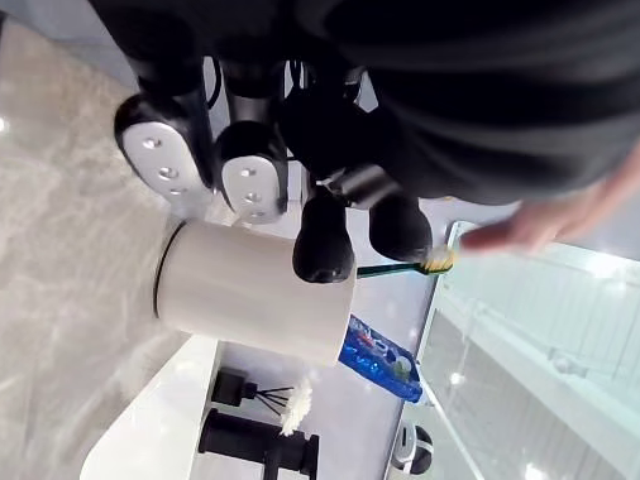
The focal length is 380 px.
The range from the camera to the point at (201, 125) is 98 mm.
From the viewpoint of this photo, the point at (548, 38) is 46 mm away.
The camera is separated from the point at (8, 313) by 109 mm.
Ranking the point at (29, 135) and the point at (592, 163) by depth, the farther comes out as the point at (29, 135).
The camera sees the point at (25, 87) at a depth of 95 mm.
The distance from the camera to the point at (276, 134) comes out to 95 mm.
Between the point at (592, 163) and the point at (548, 38), the distance is 24 mm.
distance from the point at (25, 87) to the point at (8, 313) is roughly 64 mm
